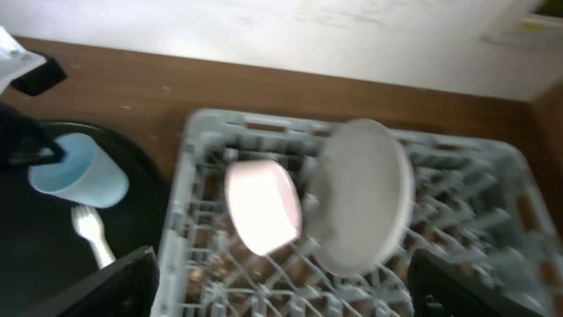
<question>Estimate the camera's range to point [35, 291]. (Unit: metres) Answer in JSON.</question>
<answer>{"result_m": 0.342}</answer>
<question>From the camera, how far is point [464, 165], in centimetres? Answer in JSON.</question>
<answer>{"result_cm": 47.8}</answer>
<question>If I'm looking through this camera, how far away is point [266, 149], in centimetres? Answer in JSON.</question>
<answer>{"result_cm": 46.0}</answer>
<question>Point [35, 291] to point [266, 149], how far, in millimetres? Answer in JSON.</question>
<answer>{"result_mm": 345}</answer>
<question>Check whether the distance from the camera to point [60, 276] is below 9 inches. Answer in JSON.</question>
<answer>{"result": false}</answer>
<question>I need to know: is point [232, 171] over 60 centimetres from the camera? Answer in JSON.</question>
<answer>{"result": false}</answer>
